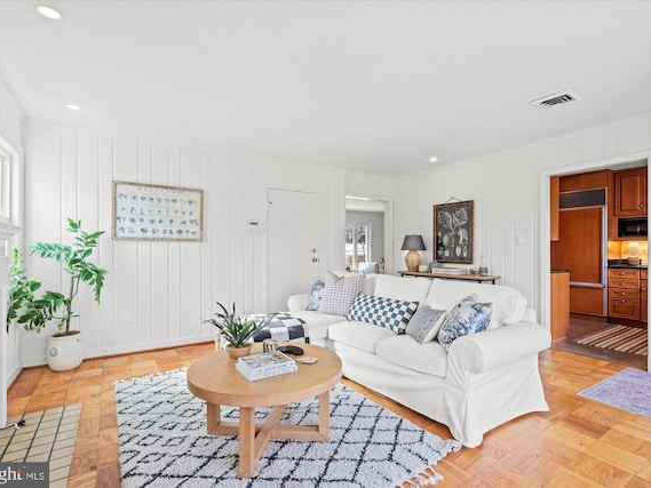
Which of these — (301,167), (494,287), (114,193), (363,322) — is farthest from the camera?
(301,167)

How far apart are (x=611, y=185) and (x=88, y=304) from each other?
281 inches

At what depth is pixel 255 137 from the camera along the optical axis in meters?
4.02

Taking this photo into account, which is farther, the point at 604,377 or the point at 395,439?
the point at 604,377

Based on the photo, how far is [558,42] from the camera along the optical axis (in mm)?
2109

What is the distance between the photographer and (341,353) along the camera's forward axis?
3181 mm

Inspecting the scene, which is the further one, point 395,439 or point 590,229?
point 590,229

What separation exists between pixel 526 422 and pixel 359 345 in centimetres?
125

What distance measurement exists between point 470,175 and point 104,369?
4.87 m

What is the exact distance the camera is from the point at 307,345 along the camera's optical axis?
8.33 ft

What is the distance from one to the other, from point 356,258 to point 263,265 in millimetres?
5840

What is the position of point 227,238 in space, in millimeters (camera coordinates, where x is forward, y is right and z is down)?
(4568, -1225, -71)

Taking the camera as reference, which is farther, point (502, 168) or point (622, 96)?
point (502, 168)

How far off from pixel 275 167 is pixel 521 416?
392cm

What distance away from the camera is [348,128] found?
369cm

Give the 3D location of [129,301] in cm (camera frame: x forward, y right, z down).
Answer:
(400, -212, 62)

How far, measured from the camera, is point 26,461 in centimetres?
197

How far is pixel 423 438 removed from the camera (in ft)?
6.90

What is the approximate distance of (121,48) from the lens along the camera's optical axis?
2257 mm

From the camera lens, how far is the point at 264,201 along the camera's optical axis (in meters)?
4.85

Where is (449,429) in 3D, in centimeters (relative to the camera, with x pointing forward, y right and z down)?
(221, 76, 114)

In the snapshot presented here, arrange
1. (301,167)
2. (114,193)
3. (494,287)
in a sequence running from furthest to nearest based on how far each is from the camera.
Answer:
1. (301,167)
2. (114,193)
3. (494,287)

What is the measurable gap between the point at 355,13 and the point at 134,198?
3167 millimetres
